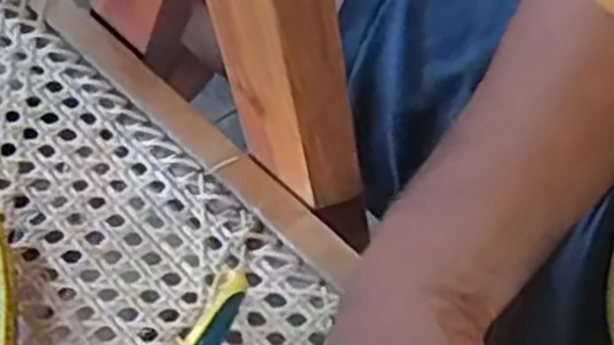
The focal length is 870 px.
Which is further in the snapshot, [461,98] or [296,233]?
[461,98]

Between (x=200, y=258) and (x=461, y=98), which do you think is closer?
(x=200, y=258)

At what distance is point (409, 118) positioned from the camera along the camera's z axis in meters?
0.527

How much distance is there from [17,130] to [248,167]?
13.3 cm

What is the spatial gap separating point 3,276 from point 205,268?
0.102 metres

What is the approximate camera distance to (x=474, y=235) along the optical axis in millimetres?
338

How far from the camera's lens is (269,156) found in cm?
46.6

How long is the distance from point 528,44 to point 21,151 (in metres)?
0.272

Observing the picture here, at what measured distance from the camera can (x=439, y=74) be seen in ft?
1.716

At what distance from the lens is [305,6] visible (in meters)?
0.391

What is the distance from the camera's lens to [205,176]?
473mm

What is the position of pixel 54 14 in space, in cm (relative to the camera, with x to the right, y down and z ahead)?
(-15.2, -9.5, 52.3)

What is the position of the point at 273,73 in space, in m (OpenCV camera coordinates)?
(-0.016, -0.045, 0.406)

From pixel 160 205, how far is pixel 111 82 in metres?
0.085

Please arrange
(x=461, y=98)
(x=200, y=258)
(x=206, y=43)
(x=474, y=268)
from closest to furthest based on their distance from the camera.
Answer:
(x=474, y=268) < (x=200, y=258) < (x=461, y=98) < (x=206, y=43)

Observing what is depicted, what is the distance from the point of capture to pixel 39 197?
459 millimetres

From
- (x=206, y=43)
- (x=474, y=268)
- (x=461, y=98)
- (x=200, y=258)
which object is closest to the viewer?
(x=474, y=268)

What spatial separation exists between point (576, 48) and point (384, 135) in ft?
0.622

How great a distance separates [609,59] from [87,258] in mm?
261

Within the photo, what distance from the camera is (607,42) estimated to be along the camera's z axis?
358 millimetres

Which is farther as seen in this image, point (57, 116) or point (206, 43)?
point (206, 43)

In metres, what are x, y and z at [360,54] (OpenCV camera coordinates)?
(0.031, -0.071, 0.540)

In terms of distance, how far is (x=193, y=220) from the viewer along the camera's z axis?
18.12 inches
